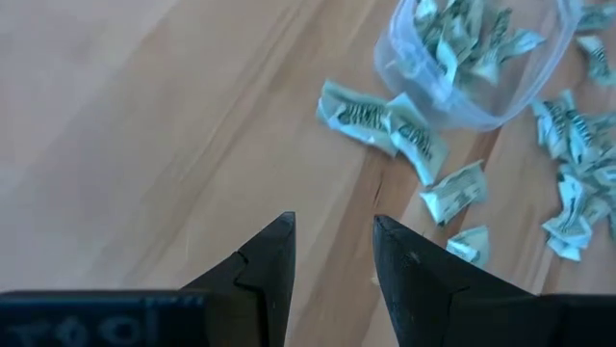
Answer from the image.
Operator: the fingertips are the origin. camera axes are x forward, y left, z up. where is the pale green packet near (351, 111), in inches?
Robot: (3.1, -0.6, 2.3)
